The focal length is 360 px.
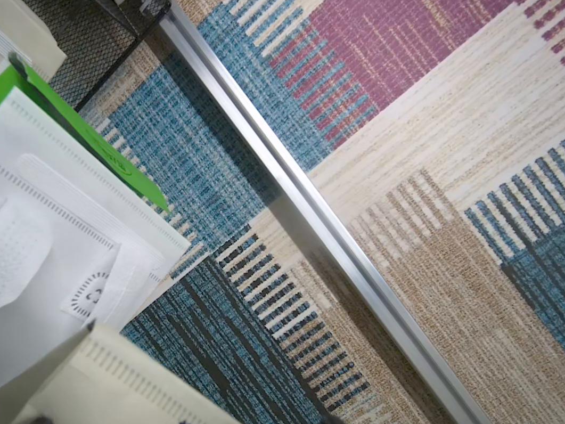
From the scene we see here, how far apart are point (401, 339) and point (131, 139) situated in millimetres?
391

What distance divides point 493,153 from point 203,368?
413 millimetres

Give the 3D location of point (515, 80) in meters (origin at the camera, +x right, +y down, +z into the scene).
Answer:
(0.234, -0.128, 0.473)

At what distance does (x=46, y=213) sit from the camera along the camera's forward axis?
13.7cm

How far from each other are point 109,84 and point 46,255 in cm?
35.3

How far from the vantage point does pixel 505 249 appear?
486 millimetres

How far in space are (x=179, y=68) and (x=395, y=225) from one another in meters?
0.314

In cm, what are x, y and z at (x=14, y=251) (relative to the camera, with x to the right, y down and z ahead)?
(-11.1, 1.5, 12.6)

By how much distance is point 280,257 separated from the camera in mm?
468

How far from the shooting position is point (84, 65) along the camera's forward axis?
412 mm

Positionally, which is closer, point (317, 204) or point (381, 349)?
point (317, 204)

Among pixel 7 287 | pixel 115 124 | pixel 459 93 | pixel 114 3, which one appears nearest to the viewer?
pixel 7 287

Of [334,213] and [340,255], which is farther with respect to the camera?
[334,213]

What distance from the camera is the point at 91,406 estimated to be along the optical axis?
78mm

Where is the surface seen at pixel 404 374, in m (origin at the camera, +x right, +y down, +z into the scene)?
(0.143, 0.189, 0.489)

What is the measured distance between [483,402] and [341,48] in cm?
42.6

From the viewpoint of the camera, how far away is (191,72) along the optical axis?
41.0cm

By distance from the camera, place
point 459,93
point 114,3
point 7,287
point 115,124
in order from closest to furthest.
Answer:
point 7,287, point 114,3, point 115,124, point 459,93

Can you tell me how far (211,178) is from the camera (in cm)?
45.3

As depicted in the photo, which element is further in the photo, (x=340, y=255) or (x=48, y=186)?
(x=340, y=255)

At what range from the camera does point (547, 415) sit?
50.3 cm

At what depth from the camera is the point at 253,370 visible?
0.470 metres

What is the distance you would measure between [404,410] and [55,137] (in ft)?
1.658
